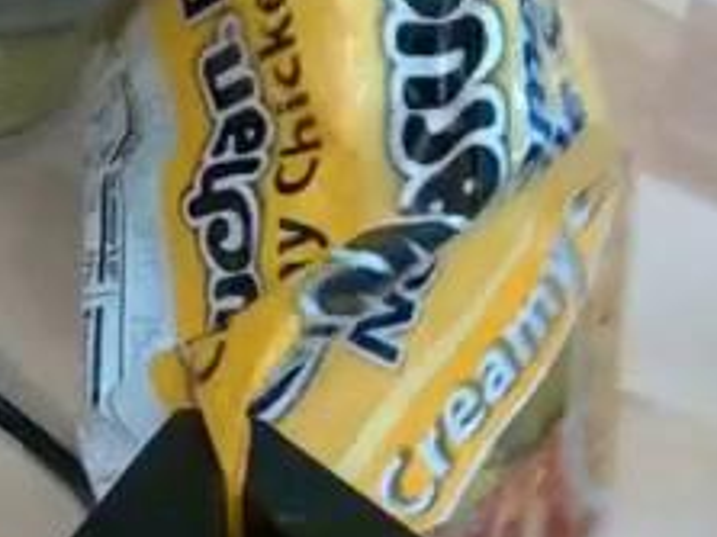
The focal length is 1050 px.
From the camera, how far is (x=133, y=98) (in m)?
0.117

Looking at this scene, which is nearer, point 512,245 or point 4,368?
point 512,245

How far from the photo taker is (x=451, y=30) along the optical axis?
0.116 meters

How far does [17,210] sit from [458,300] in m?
0.092

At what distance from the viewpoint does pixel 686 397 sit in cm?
22.8

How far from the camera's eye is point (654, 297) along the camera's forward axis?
0.228 meters

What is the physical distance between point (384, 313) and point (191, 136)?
2.8cm

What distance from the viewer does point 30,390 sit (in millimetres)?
172

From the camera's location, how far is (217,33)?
4.45 inches

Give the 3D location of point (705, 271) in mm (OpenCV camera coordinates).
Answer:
(69, 1, 234)

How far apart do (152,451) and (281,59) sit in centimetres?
4.4

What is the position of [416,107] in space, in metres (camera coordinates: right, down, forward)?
(0.005, -0.017, 0.112)

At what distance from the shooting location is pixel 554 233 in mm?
126

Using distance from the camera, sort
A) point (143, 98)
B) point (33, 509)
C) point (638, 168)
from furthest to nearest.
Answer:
point (638, 168) → point (33, 509) → point (143, 98)

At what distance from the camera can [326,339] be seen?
0.104 m

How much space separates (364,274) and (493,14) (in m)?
0.034

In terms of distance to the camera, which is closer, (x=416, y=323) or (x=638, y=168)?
(x=416, y=323)

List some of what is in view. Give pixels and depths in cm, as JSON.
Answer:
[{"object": "yellow ramen packet", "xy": [387, 210], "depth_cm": 10.9}]
